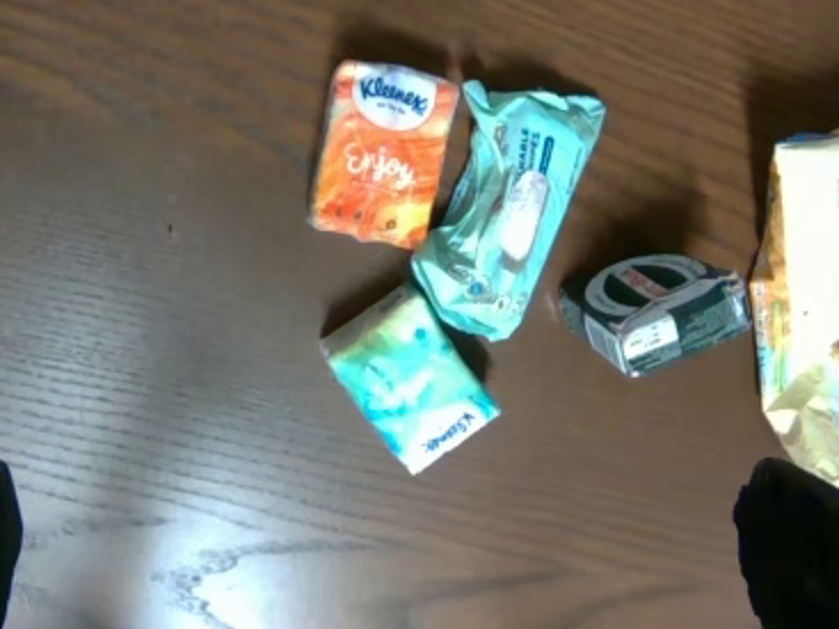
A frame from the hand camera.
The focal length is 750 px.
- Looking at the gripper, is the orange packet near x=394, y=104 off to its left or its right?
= right
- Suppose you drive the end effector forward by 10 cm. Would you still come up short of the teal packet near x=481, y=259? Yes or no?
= Yes
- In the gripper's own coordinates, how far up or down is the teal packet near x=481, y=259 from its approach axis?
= Down by 7.9 cm
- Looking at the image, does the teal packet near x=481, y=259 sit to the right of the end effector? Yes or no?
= Yes
